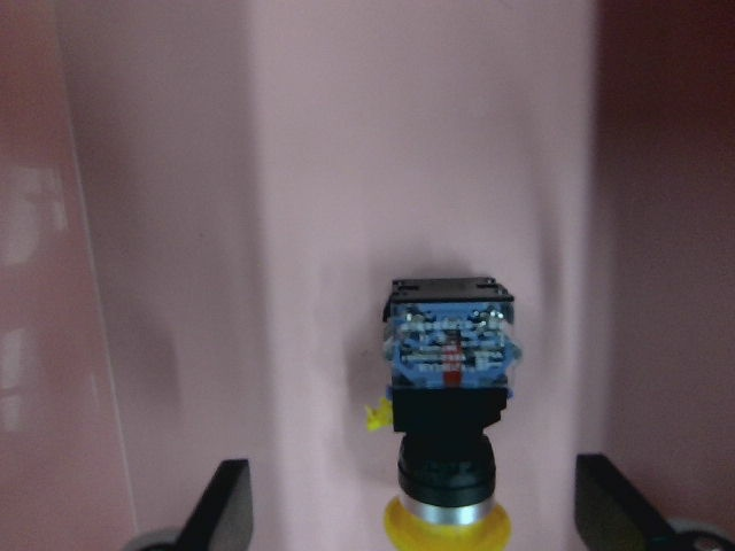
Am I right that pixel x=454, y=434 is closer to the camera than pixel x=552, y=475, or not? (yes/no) yes
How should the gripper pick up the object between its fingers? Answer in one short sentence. Close the fingers gently around the black body, without squeezing the clear housing hard.
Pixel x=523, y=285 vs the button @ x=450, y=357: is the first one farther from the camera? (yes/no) yes
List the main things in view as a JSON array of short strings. ["push-button switch", "pinkish surface", "left gripper finger", "right gripper finger"]
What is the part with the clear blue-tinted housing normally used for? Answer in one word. Switching
